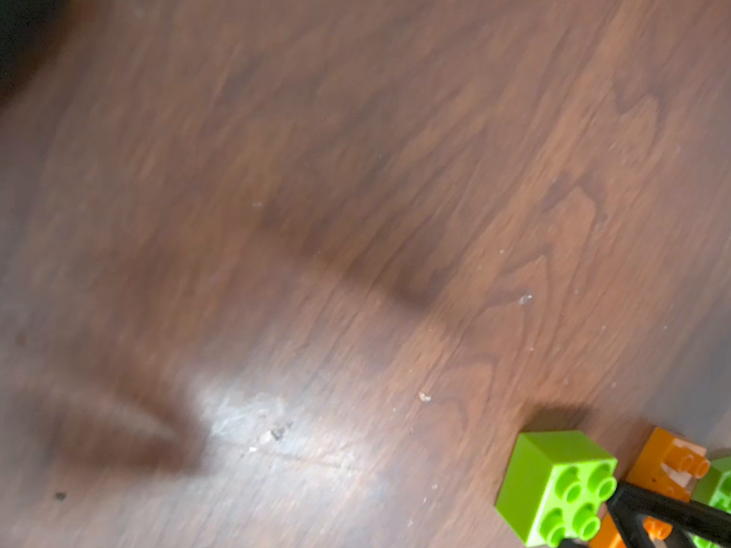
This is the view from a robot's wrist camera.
Question: Based on this photo, what's the distance between pixel (6, 401) and pixel (630, 497) (cm)? Use a full sentence.
Answer: A string stretched from pixel (6, 401) to pixel (630, 497) would measure 22.3cm.

Question: Which is at less depth: pixel (630, 497) or pixel (357, 459)? Use a full sentence.
Answer: Comparing pixel (630, 497) with pixel (357, 459), the nearer to the camera is pixel (357, 459).

Question: Could you work out the distance between pixel (51, 106) and pixel (267, 76) (cm)? Use a full sentence.
Answer: From pixel (51, 106) to pixel (267, 76) it is 4.1cm.

Question: Given pixel (676, 231) and pixel (51, 106), return the one closer to the camera. Use a full sentence.
Answer: Between pixel (676, 231) and pixel (51, 106), the one closer to the camera is pixel (51, 106).

Question: Give me the range from the camera to pixel (149, 332). Measure in cm. Use a full sentence.
Answer: The depth of pixel (149, 332) is 10.6cm.

Question: Is pixel (6, 401) less than 7cm away from where the picture was taken?
Answer: No.

